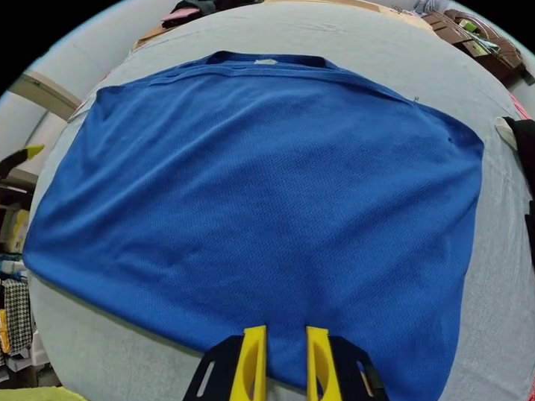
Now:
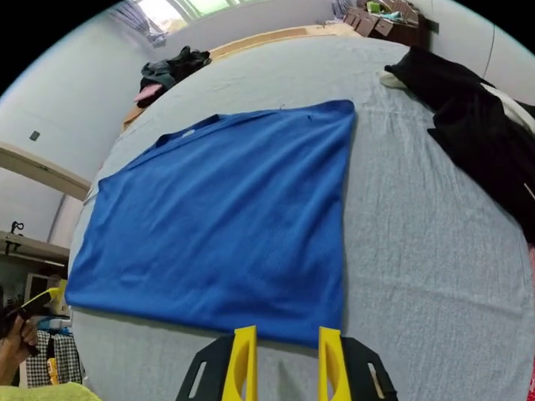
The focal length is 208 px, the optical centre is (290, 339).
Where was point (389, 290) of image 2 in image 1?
[462, 373]
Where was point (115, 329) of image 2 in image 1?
[107, 332]
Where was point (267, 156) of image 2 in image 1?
[401, 167]
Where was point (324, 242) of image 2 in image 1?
[445, 326]
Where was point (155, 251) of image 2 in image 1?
[195, 234]
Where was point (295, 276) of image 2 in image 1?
[412, 355]
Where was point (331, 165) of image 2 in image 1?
[463, 225]
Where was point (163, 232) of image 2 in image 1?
[214, 206]
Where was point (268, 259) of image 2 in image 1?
[391, 325]
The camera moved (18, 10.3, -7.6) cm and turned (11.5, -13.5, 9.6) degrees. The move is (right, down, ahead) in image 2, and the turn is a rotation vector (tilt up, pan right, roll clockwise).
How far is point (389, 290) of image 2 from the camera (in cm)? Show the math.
Same point in image 1: (462, 373)
Lens distortion: too large to triangulate
Depth by eye ~ 23.9 cm
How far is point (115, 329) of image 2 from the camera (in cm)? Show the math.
Same point in image 1: (107, 332)
Lens distortion: too large to triangulate
Depth by eye ~ 35.6 cm
